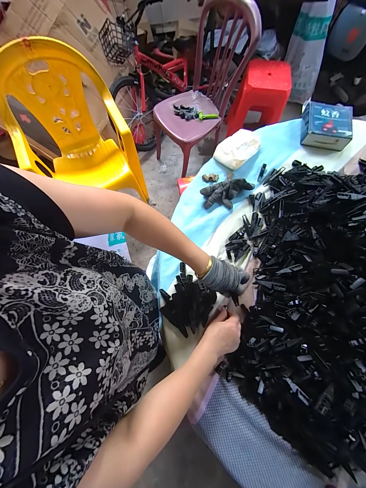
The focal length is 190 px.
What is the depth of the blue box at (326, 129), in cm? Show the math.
Edges: (301, 126), (352, 126)
Actual span ≈ 17.6 cm
Apparent span = 352 − 301 = 51 px
Distance = focal length × actual span ÷ apparent span = 190 × 17.6 ÷ 51 = 65.6 cm
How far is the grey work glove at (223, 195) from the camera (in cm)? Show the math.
Edges: (204, 203), (254, 187)
Actual span ≈ 16.2 cm
Apparent span = √((254 − 204)² + (203 − 187)²) = 52 px
Distance = focal length × actual span ÷ apparent span = 190 × 16.2 ÷ 52 = 59.2 cm
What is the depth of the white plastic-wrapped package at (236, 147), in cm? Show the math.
Edges: (218, 162), (254, 132)
Actual span ≈ 15.3 cm
Apparent span = √((254 − 218)² + (162 − 132)²) = 47 px
Distance = focal length × actual span ÷ apparent span = 190 × 15.3 ÷ 47 = 61.9 cm
